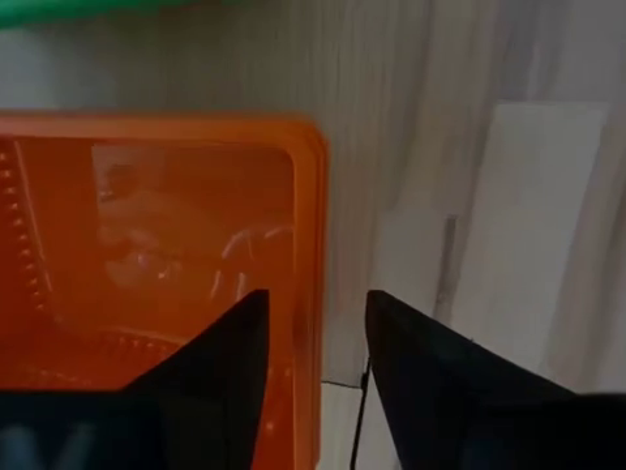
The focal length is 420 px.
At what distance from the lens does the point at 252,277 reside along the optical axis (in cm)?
21.5

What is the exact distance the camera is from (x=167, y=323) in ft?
0.76

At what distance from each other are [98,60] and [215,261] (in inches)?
4.57

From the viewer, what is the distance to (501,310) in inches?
8.15

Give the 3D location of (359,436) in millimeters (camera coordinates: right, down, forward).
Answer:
(27, 120, 251)

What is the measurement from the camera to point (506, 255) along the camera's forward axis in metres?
0.20

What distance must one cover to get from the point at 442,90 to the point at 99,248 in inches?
7.47

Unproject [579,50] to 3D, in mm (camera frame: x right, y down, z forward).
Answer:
(101, -70, 166)

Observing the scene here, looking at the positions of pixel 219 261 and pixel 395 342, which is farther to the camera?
pixel 219 261

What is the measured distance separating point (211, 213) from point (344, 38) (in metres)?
0.10

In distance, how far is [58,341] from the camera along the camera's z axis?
0.754 ft

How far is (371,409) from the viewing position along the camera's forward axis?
9.53 inches

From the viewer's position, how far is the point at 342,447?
256 millimetres

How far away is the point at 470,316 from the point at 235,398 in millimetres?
173

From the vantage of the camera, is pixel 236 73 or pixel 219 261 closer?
pixel 236 73

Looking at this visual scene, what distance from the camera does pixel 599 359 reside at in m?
0.21
